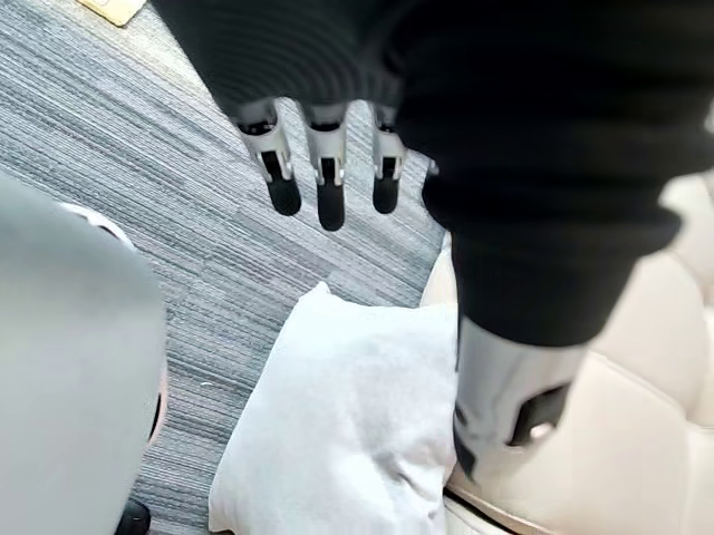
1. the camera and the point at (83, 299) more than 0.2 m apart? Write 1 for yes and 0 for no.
0
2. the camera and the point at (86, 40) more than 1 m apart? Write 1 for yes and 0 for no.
0
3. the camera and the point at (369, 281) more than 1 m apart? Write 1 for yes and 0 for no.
0
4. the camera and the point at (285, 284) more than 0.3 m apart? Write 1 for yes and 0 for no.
1
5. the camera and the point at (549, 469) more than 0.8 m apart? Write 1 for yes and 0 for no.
0
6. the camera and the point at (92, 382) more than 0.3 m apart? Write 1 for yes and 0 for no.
0
